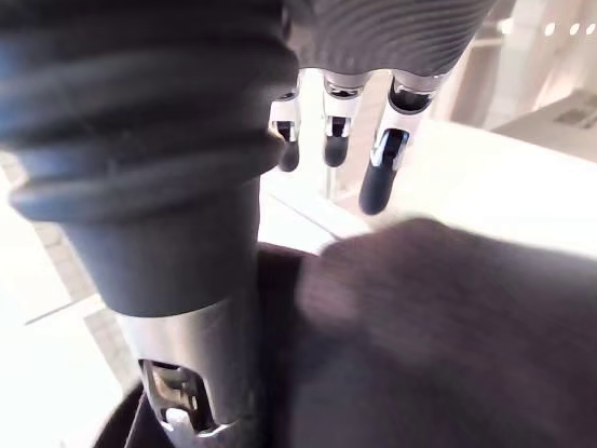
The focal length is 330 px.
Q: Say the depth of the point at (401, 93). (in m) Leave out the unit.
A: 0.133
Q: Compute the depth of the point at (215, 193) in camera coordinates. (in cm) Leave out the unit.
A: 5.6
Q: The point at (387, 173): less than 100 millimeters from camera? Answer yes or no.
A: No.
